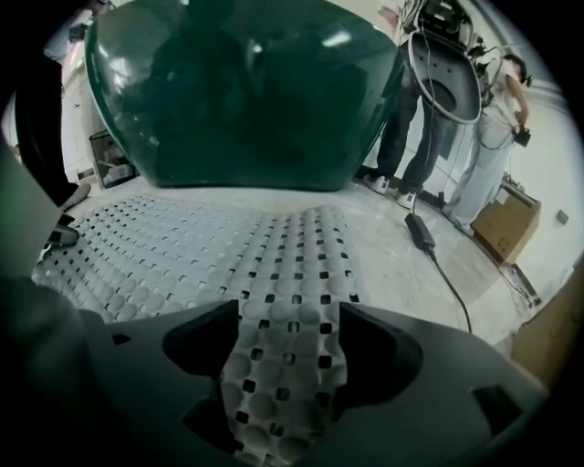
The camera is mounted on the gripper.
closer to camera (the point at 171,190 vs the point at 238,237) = point at 238,237
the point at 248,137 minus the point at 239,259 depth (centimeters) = 14.3
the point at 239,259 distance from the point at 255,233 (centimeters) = 4.1
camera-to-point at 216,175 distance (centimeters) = 33.9
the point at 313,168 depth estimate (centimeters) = 37.5
